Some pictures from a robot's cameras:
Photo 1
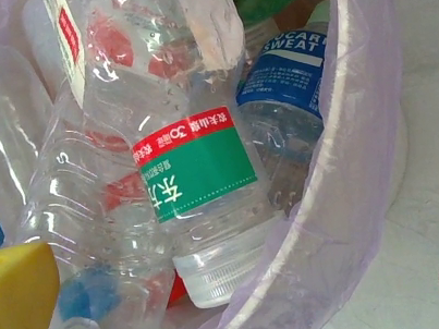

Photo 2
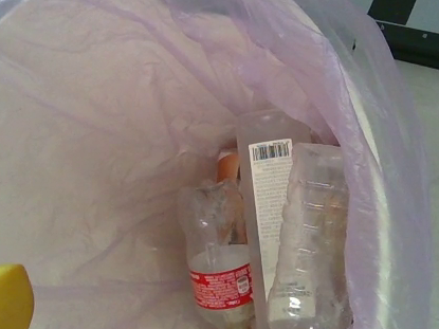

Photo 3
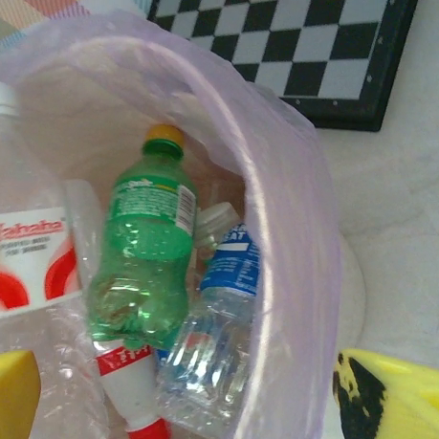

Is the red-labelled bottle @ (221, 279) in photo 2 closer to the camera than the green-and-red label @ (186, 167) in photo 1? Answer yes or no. no
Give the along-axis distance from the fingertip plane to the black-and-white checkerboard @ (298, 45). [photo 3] 39.5cm
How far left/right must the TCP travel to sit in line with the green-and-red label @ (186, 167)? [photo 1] left by 1.9cm
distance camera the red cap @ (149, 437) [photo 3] 26.1cm
